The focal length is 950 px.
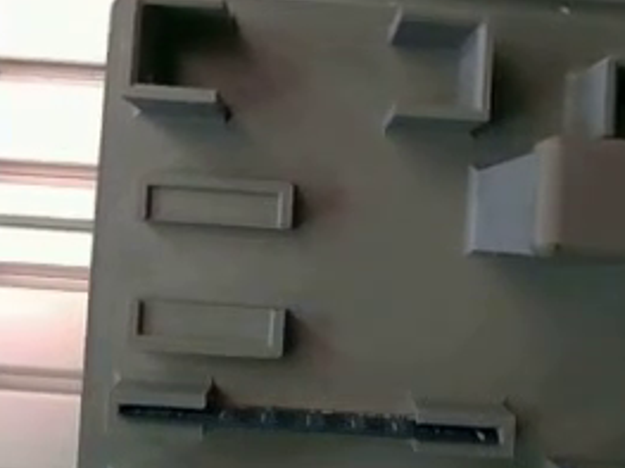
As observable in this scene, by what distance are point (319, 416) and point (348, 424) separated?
1.1 cm

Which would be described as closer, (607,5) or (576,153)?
(576,153)

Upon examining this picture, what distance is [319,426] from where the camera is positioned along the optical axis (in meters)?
0.34

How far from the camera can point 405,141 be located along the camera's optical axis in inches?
14.09

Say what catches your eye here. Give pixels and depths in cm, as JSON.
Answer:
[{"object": "grey holder plate", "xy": [341, 260], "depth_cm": 35.8}]

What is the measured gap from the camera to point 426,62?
14.04 inches

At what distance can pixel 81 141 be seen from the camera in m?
0.36

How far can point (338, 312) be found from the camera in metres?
0.36

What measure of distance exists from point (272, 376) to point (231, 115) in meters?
0.10

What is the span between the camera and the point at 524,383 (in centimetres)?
36.0

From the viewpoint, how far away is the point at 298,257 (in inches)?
14.08

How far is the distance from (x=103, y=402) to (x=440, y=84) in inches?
6.90

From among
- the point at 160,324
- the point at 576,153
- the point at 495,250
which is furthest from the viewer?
the point at 160,324

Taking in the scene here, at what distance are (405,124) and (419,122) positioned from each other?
10mm

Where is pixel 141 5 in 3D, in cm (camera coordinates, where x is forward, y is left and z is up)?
(32.2, 5.9, 7.9)

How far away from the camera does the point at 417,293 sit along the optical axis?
0.36 meters

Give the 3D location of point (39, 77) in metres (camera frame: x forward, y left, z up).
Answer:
(0.366, 0.107, 0.062)
